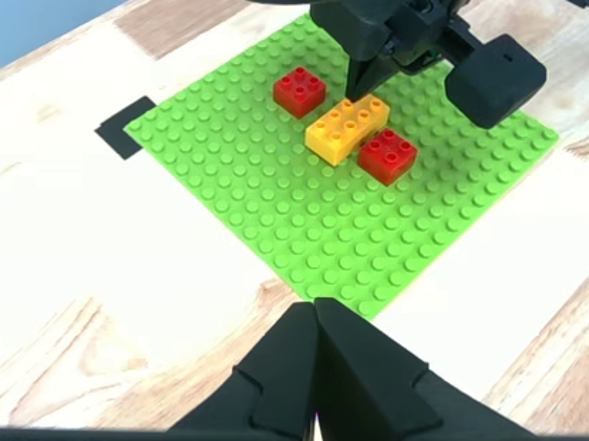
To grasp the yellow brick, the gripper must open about 3.4 cm.
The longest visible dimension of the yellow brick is 6.6 cm.
